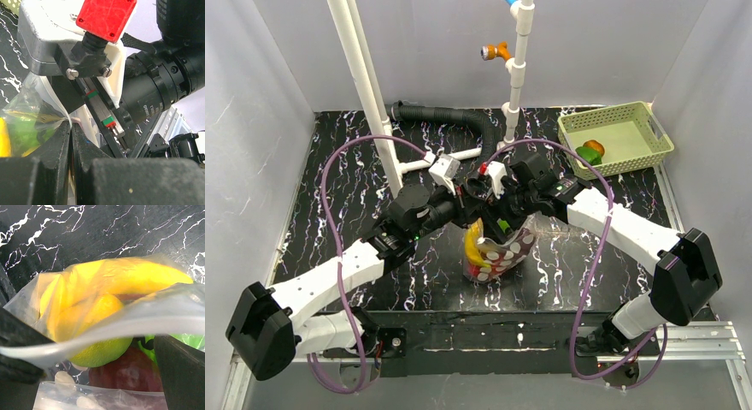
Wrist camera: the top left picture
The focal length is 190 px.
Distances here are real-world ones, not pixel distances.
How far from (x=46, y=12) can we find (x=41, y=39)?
0.65 inches

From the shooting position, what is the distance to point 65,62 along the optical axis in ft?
0.272

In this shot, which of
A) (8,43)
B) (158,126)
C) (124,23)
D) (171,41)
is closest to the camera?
(124,23)

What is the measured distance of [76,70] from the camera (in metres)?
0.086

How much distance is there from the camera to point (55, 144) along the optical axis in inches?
3.66

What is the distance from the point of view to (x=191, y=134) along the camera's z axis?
17.38 inches

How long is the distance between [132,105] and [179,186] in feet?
0.386

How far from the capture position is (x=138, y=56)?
0.525 feet

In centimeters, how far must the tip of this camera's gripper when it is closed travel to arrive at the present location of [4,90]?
27.4

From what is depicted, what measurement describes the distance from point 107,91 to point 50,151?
0.184 feet

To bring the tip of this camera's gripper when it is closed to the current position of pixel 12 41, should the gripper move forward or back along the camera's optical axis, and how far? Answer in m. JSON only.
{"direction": "forward", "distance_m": 0.270}

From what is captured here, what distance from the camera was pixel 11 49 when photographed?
40.7cm

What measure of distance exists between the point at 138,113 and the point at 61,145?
8.0 cm

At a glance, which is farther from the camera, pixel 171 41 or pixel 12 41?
pixel 12 41

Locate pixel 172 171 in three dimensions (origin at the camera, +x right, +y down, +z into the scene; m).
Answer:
(0.012, 0.012, 0.034)

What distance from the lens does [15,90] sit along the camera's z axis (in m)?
0.369

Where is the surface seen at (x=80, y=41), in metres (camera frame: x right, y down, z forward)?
(-0.010, -0.028, 0.084)

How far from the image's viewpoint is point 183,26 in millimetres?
134

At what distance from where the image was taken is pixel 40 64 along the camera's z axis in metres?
0.087

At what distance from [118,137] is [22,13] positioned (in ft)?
0.301

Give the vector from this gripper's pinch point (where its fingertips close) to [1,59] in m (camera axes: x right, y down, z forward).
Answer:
(-0.196, -0.114, 0.232)

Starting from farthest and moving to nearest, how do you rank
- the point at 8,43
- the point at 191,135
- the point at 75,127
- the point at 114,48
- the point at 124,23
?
the point at 191,135 > the point at 8,43 > the point at 75,127 > the point at 114,48 > the point at 124,23

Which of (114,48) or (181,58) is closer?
(114,48)

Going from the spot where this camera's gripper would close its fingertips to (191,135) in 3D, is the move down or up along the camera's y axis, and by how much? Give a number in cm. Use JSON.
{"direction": "down", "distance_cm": 5.4}

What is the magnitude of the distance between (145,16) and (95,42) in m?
0.617

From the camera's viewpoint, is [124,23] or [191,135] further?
[191,135]

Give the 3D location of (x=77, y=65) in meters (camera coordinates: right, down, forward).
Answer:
(-0.012, -0.017, 0.084)
